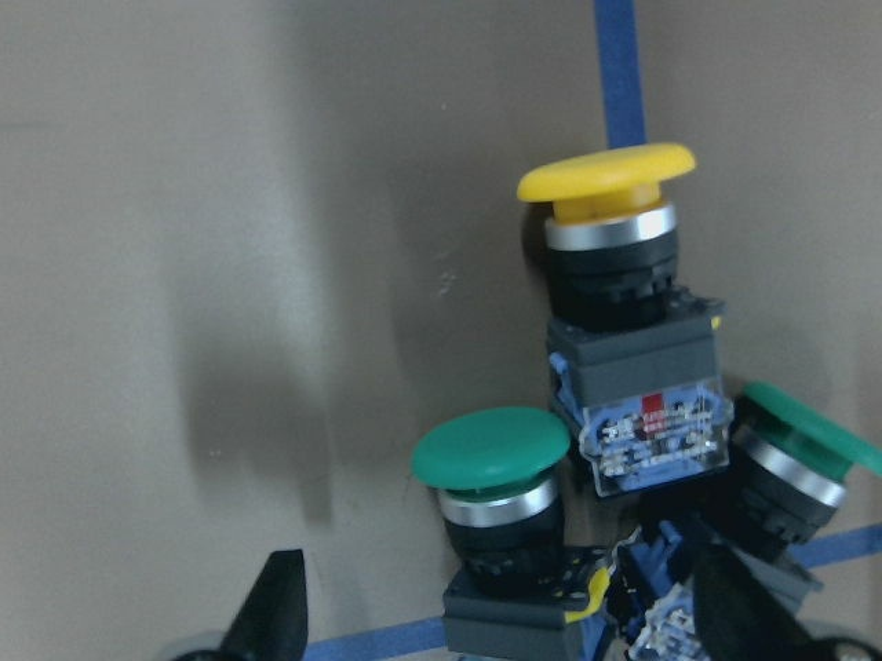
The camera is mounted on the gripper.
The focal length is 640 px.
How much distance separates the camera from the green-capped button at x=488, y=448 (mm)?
I'd say 148 mm.
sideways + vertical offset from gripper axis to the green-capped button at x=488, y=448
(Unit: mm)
Roughly 2 mm left and 32 mm up.
